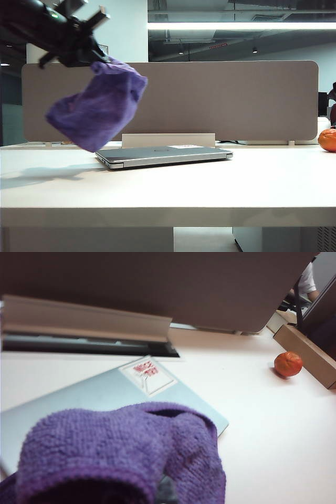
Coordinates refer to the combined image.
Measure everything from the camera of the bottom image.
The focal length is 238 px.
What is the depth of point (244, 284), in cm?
67.1
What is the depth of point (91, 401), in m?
0.377
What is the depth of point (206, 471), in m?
0.120
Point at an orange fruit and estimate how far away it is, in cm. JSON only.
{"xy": [288, 363], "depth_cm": 70.7}
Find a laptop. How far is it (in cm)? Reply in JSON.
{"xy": [100, 396], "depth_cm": 39.1}
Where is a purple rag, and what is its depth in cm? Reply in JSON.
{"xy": [121, 457], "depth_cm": 9.0}
